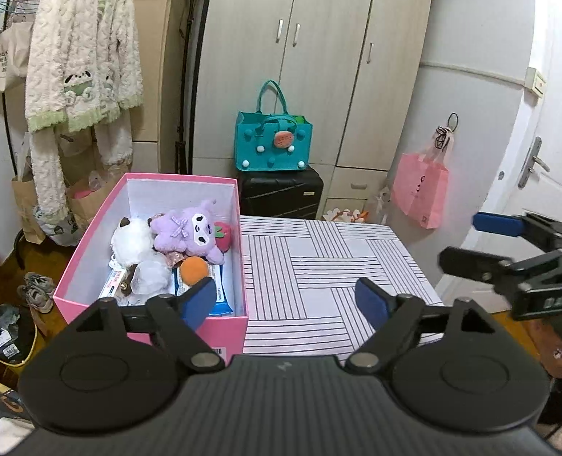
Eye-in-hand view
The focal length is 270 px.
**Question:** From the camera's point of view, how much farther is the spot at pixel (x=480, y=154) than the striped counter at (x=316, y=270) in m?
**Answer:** approx. 0.332m

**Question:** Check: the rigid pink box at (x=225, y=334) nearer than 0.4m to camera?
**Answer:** yes

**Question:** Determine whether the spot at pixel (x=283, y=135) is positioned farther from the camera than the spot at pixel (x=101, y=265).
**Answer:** yes

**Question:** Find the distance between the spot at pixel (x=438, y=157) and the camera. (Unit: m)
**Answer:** approx. 1.013m

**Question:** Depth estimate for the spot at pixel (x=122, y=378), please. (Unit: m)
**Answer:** approx. 0.048m

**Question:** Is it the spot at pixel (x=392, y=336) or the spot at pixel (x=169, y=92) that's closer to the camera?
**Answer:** the spot at pixel (x=392, y=336)

